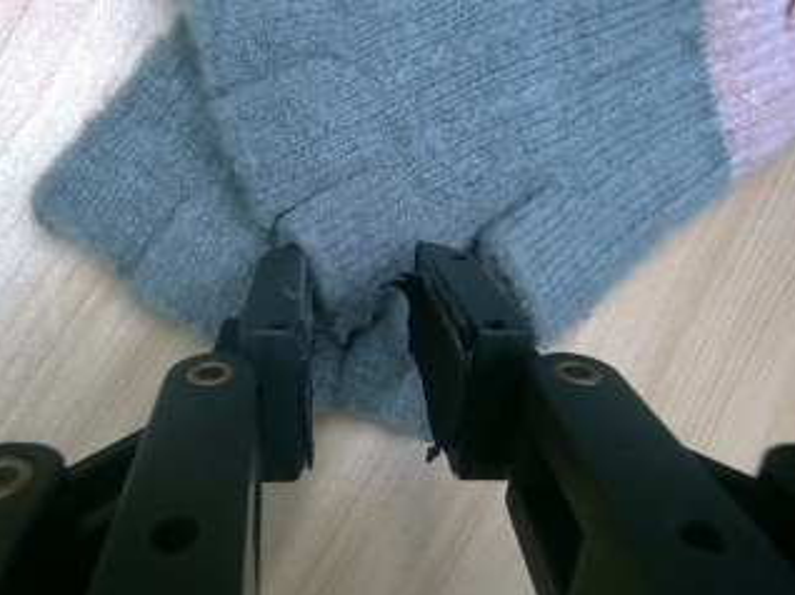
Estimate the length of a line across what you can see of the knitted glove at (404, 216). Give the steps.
Actual span ≈ 14.8 cm
Edge pixels: (41, 216), (688, 216)
Span in the image = 688 - 41 = 647 px
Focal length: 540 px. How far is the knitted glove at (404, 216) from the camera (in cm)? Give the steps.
Distance = focal length · actual span / span in the image = 540 · 14.8 / 647 = 12.4 cm
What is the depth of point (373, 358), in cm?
10.0
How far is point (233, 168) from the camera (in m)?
0.105
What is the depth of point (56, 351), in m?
0.105
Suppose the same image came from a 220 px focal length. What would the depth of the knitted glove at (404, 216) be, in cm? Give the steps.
Distance = focal length · actual span / span in the image = 220 · 14.8 / 647 = 5.0 cm
